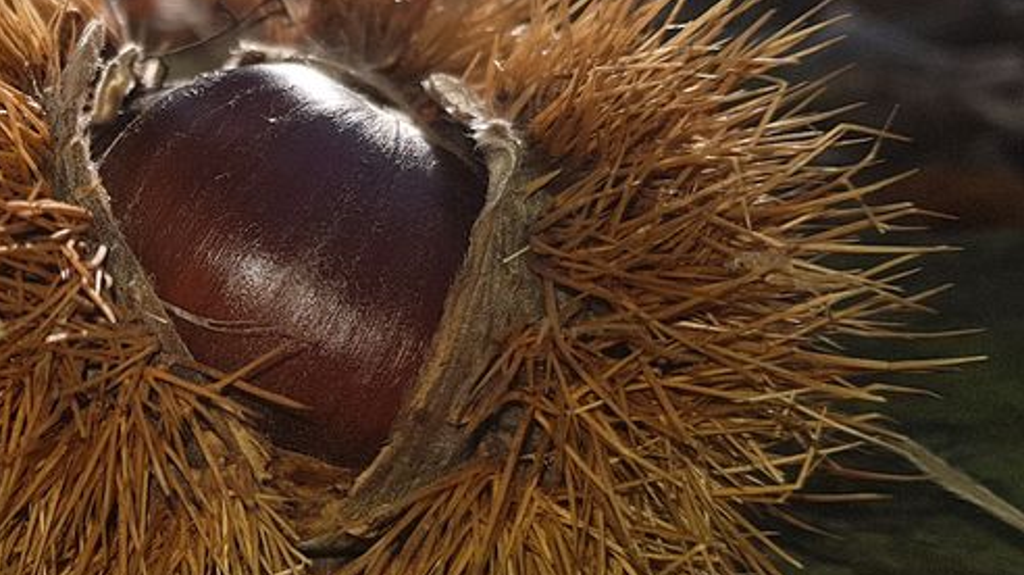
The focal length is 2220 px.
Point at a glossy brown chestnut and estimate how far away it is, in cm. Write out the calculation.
Location: (294, 238)
Opposite edges: (186, 84), (406, 392)
Apparent size = sqrt((406 - 186)^2 + (392 - 84)^2) = 379 px
Physical size ≈ 2.8 cm
Depth = focal length * physical size / apparent size = 2220 * 2.8 / 379 = 16.4 cm
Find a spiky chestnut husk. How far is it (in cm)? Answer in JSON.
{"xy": [171, 463], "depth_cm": 16.3}
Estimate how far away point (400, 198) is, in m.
0.165
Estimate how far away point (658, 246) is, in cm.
16.5
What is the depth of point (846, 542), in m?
0.196
